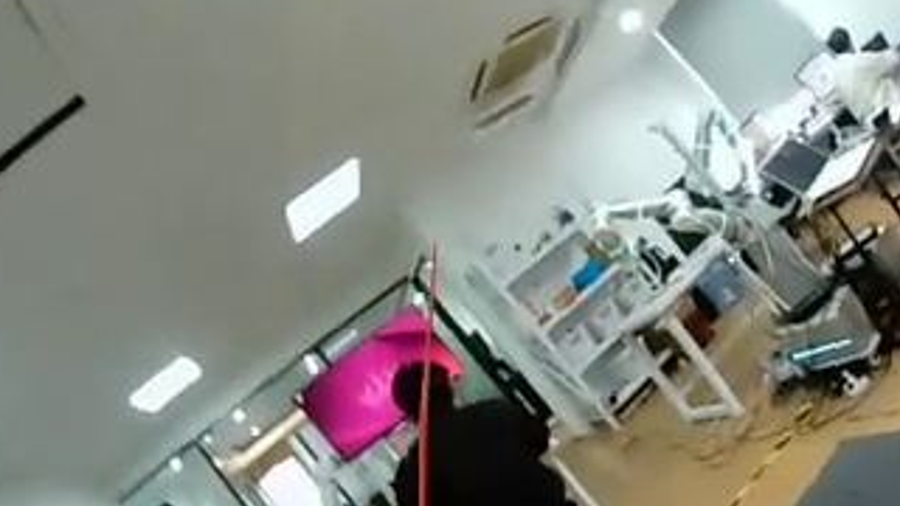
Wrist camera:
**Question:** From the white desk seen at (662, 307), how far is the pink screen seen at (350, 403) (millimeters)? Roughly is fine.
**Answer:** 1662mm.

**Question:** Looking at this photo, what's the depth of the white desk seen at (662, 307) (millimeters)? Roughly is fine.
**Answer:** 2866mm.

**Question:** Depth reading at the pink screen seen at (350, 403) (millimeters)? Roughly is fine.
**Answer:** 2325mm.

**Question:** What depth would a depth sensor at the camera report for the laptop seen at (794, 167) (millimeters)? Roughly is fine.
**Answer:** 1949mm.

